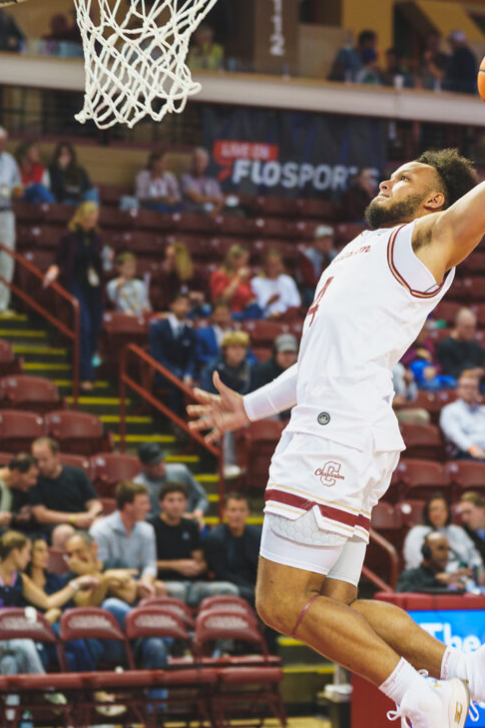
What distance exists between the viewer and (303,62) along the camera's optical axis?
839 inches

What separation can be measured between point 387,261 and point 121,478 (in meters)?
8.34

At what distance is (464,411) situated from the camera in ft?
46.7

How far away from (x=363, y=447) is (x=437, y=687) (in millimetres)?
737

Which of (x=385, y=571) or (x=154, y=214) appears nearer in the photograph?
(x=385, y=571)

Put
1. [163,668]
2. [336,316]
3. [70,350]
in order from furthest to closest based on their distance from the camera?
[70,350] → [163,668] → [336,316]

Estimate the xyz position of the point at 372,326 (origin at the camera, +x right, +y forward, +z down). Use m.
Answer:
(0.38, 5.00, -0.11)

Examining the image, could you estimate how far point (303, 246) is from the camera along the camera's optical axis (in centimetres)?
1788

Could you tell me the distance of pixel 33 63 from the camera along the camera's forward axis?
1836 cm

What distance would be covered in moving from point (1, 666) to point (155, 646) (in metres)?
1.01

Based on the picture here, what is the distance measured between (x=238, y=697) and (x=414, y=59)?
15.0 m

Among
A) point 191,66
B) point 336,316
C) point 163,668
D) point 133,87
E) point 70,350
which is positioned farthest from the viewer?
point 191,66

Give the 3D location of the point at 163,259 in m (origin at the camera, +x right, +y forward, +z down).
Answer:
(-0.80, 17.33, -1.05)

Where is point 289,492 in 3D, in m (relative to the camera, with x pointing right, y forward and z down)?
(0.14, 5.00, 0.38)

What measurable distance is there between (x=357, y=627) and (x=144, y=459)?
775 centimetres

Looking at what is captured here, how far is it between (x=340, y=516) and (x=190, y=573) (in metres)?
7.19

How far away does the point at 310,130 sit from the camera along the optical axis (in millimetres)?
20141

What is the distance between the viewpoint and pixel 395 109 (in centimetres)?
2060

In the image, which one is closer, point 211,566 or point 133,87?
point 133,87

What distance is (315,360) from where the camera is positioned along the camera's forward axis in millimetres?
5042

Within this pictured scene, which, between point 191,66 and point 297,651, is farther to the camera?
point 191,66

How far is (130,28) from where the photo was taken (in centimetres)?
773

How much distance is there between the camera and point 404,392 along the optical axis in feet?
48.6
